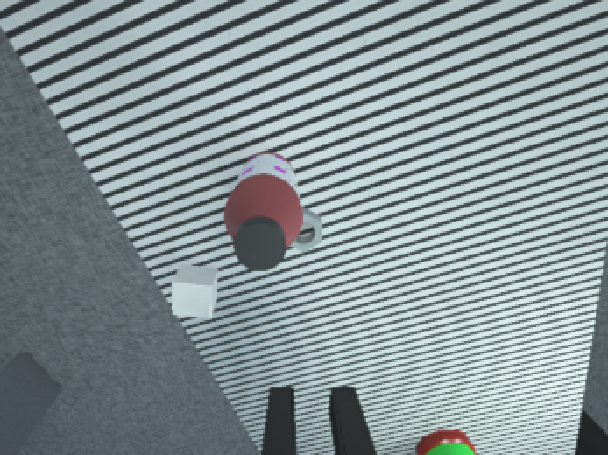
Q: the nut at (312, 235) vs the bottle at (265, 202), which is further away
Tell me briefly.
A: It's the nut.
Q: Along the viewing direction, how far away is the surface at (118, 438)? A rough figure will do. Tell me briefly.
A: 168 cm.
Q: Compute the depth of the block at (195, 291) in camera coordinates. A rough figure will do. Tell me briefly.
A: Looks like 33 cm.
Q: Say how far the bottle at (265, 202) is from the nut at (312, 235). A rough figure will do. Tell me briefly.
A: Best guess: 15 cm.
